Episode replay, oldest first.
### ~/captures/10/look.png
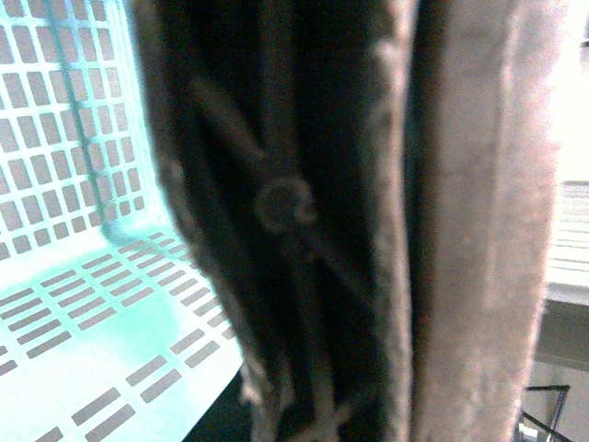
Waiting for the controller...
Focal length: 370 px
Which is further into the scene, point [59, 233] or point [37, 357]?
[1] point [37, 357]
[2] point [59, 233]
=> 2
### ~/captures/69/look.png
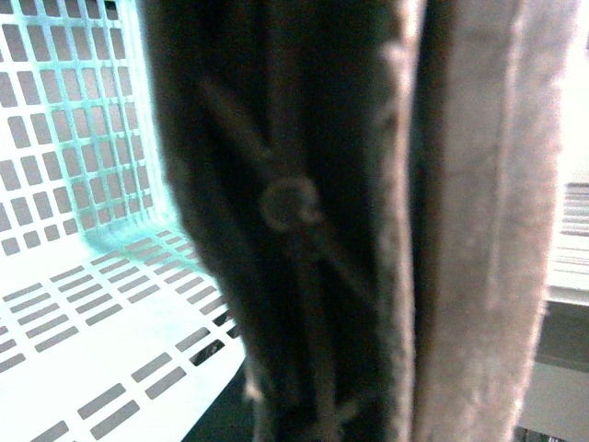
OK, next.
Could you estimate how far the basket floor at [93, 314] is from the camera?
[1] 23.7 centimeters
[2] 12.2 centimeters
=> 1
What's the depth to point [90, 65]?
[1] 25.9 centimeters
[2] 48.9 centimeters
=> 1
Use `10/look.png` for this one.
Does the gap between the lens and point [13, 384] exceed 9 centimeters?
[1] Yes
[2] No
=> 1
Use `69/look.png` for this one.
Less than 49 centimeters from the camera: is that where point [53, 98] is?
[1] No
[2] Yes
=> 2
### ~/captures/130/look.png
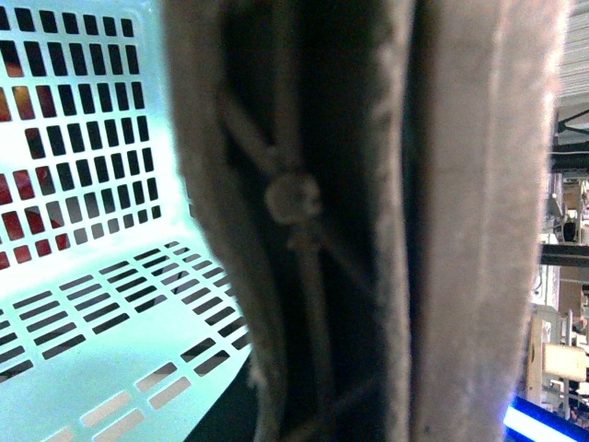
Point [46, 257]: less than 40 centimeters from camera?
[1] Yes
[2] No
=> 1
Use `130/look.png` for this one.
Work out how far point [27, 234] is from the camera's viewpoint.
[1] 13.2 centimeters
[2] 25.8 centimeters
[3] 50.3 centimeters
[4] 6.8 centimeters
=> 2
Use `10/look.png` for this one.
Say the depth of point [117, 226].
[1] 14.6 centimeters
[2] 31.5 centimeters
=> 2
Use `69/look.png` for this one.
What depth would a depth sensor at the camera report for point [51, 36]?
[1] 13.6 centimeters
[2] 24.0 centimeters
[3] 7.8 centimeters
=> 2
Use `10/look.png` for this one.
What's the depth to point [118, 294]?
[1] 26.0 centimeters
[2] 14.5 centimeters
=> 1
